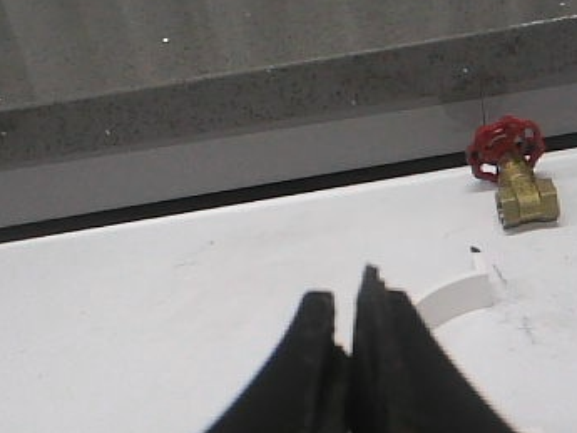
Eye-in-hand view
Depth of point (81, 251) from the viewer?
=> around 56.6 centimetres
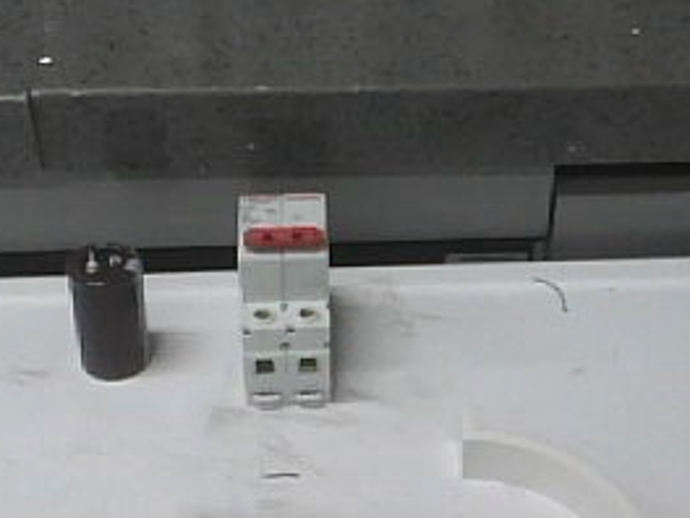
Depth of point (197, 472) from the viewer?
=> around 49.3 centimetres
